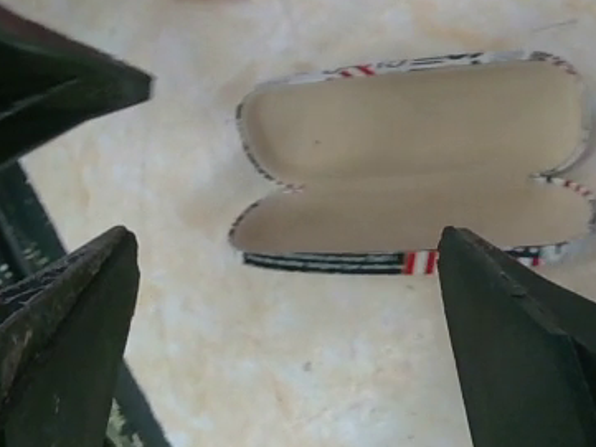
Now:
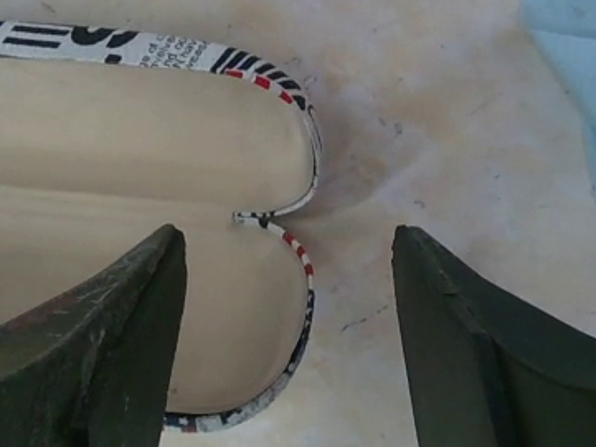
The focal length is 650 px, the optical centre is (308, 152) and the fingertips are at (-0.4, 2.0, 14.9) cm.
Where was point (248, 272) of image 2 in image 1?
[546, 208]
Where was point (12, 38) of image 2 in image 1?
[415, 63]
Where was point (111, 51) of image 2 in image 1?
[473, 59]
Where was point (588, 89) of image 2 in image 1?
out of view
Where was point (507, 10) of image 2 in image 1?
out of view
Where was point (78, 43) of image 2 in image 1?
[453, 59]
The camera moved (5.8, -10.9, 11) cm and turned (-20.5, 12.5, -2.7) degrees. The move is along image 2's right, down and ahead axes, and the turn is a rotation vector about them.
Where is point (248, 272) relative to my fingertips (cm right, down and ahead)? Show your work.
In image 1: (546, 208)
Lens distortion: small
Corrected for the turn = (546, 208) rotated by (20.5, -12.5, 2.7) degrees = (401, -19)
Shift in y = -19 - 272 = -291 px
Pixels from centre = -19 - 152 = -171 px
Depth = (focal length * move down - pixels from centre * move ahead) / shift = (650 * (-10.9) - (-171) * 11) / (-291) = (-7085 - (-1881)) / (-291) = -5204 / (-291) = 17.9 cm
Right of the camera = (x - centre x) * depth / focal length = (248 - 308) * 17.9 / 650 = -1.7 cm
Down from the camera = (y - centre y) * depth / focal length = (272 - 152) * 17.9 / 650 = 3.3 cm
From the fingertips = (right, down, depth) - fingertips = (-1.7, 3.3, 17.9) - (-0.4, 2.0, 14.9) = (-1.3, 1.3, 3.0) cm
Is that point where the fingertips would close? no
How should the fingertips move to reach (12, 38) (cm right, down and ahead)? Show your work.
In image 1: (415, 63)
Lens distortion: small
Corrected for the turn = (415, 63) rotated by (20.5, -12.5, 2.7) degrees = (285, -193)
Shift in x = 285 - 12 = 273 px
Pixels from centre = 285 - 308 = -23 px
Depth = (focal length * move right - pixels from centre * move ahead) / shift = (650 * 5.8 - (-23) * 11) / 273 = (3770 - (-253)) / 273 = 4023 / 273 = 14.7 cm
Right of the camera = (x - centre x) * depth / focal length = (12 - 308) * 14.7 / 650 = -6.7 cm
Down from the camera = (y - centre y) * depth / focal length = (38 - 152) * 14.7 / 650 = -2.6 cm
From the fingertips = (right, down, depth) - fingertips = (-6.7, -2.6, 14.7) - (-0.4, 2.0, 14.9) = (-6.3, -4.6, -0.2) cm
Is that point where the fingertips would close? no
